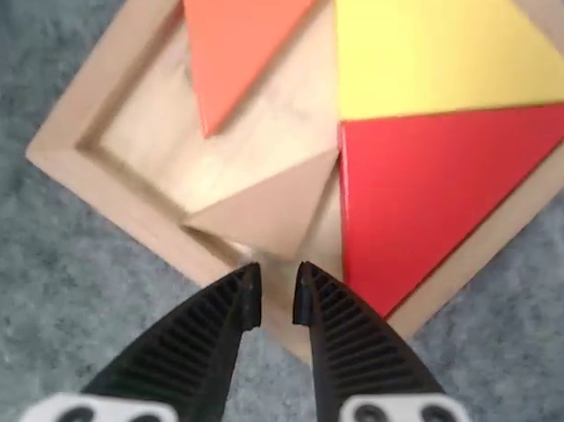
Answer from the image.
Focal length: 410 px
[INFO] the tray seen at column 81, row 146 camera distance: 11.2 cm
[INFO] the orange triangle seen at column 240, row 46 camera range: 10.4 cm
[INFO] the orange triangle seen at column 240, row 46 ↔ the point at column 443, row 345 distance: 11.1 cm
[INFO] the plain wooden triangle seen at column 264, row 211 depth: 11.9 cm
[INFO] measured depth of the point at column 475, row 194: 11.6 cm
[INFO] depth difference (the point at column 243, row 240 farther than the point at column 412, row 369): 3.5 cm
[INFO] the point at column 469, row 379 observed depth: 13.8 cm
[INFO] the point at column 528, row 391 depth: 14.0 cm
